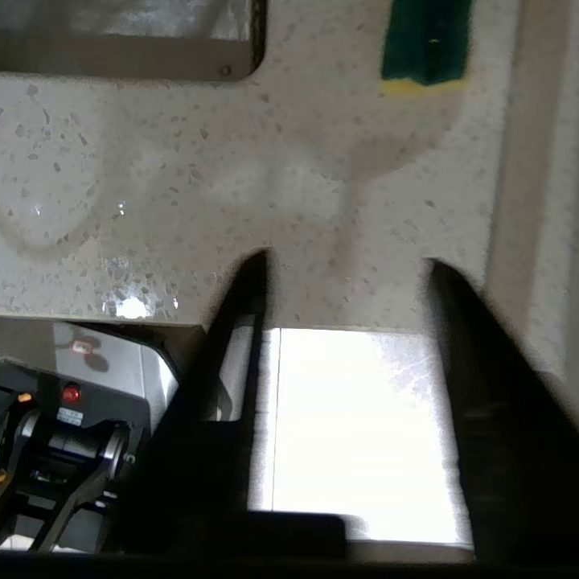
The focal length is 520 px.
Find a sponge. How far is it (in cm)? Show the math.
Pixel: (430, 22)
Edge pixels: (384, 47), (468, 47)
Apparent size = 468 − 384 = 84 px
Actual size ≈ 3.3 cm
Depth = focal length × actual size ÷ apparent size = 520 × 3.3 ÷ 84 = 20.4 cm
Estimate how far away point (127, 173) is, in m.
0.223
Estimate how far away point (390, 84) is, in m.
0.222
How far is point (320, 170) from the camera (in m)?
0.227
